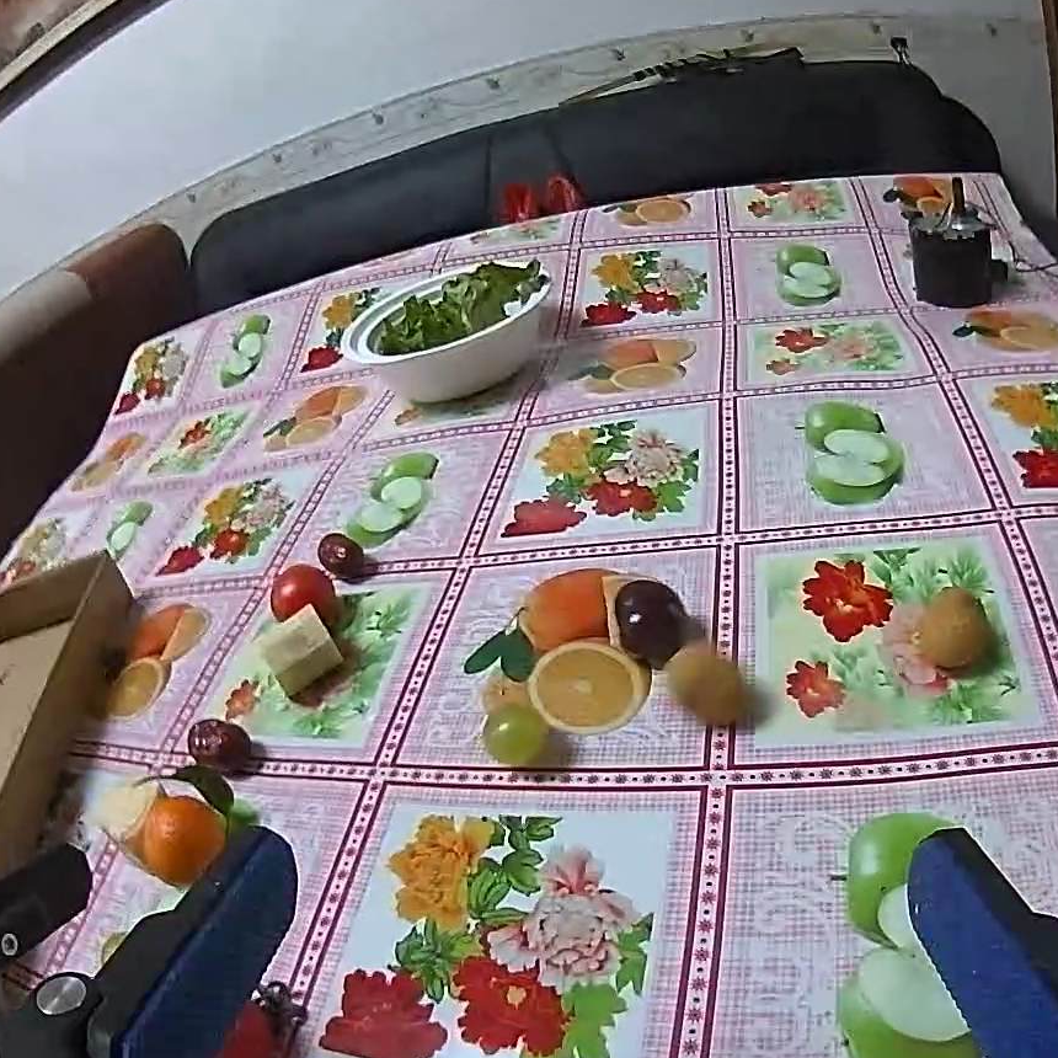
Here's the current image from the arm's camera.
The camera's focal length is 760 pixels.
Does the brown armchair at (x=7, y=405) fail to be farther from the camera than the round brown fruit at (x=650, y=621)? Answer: no
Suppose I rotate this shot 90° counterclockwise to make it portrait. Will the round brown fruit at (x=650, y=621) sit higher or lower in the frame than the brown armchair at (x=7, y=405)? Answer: higher
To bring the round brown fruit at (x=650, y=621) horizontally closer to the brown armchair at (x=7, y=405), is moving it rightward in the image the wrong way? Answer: yes
